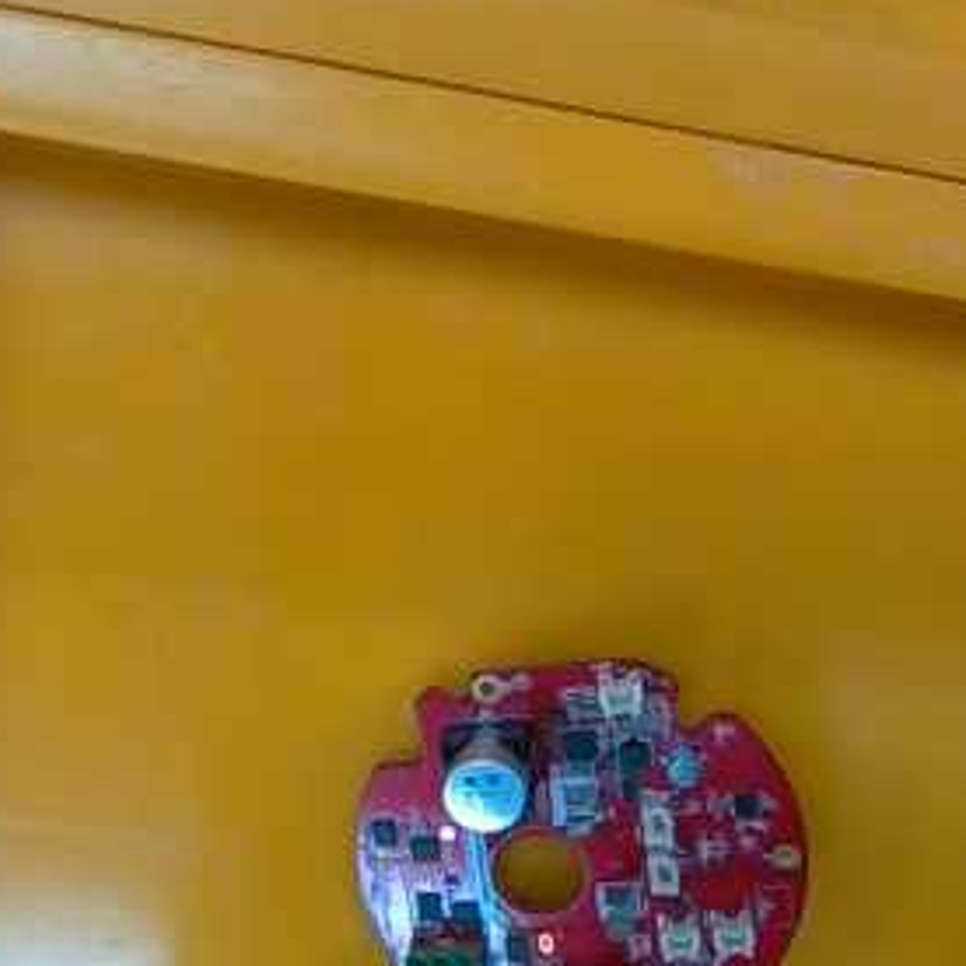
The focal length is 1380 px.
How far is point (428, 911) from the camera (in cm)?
28.7
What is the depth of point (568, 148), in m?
0.183
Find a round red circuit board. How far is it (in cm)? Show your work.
Position in the image: (582, 852)
Edge pixels: (372, 771), (784, 955)
Size in pixels = sqrt((784 - 372)^2 + (955 - 771)^2) = 451 px
True size: about 9.3 cm
Distance from the camera = focal length * true size / size in pixels = 1380 * 9.3 / 451 = 28.5 cm
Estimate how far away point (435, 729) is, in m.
0.271
